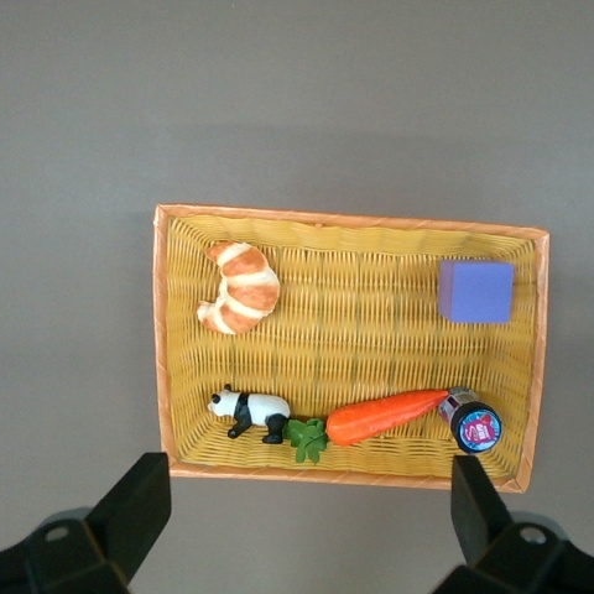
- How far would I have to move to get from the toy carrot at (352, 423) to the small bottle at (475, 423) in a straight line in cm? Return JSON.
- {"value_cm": 13.4}
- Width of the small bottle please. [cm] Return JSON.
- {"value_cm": 4.4}
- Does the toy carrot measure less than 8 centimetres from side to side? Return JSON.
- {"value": true}
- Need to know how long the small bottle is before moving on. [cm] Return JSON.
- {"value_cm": 7.0}
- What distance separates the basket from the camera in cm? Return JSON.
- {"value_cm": 54.9}
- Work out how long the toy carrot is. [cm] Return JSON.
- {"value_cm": 13.9}
